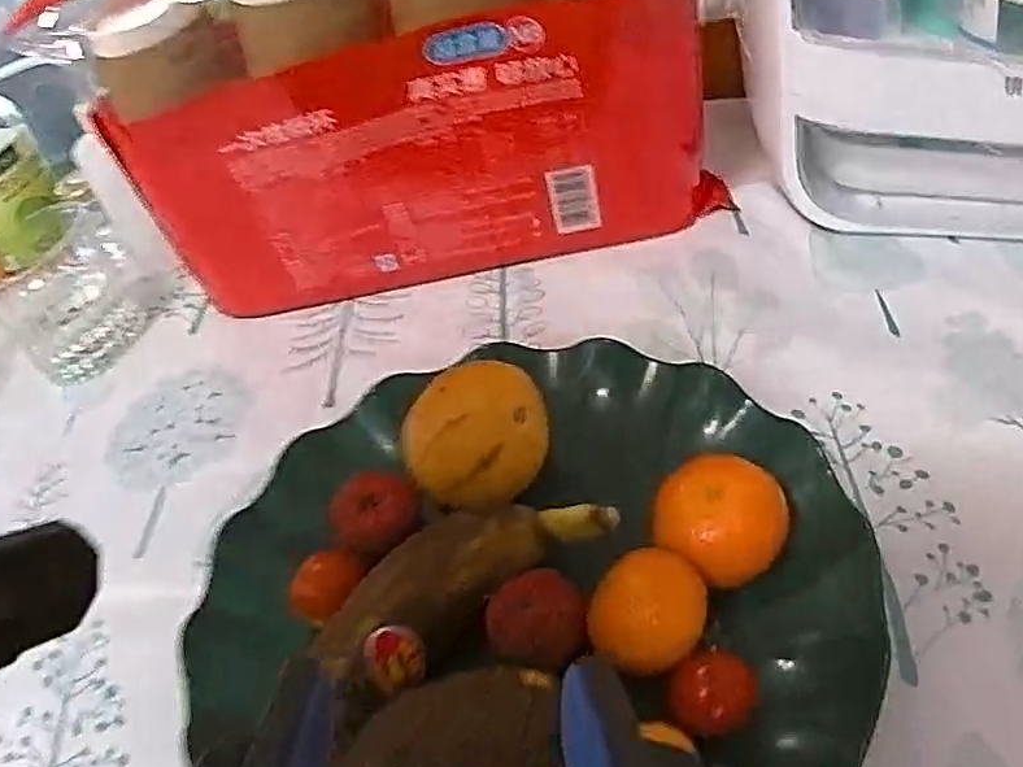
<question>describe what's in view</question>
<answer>A gripper reaches over a scalloped dark green plate of assorted fruit on a tree-patterned tablecloth, with a red package and a white container behind it.</answer>
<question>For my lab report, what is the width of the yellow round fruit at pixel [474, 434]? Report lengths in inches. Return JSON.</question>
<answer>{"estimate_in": 2.3}</answer>
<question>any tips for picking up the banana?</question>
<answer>Grip it gently around the middle, since it looks very ripe and could bruise or squash easily.</answer>
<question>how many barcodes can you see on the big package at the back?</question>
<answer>Just one</answer>
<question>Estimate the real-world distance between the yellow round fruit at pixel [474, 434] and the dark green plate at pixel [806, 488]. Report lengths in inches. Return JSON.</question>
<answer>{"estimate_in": 4.7}</answer>
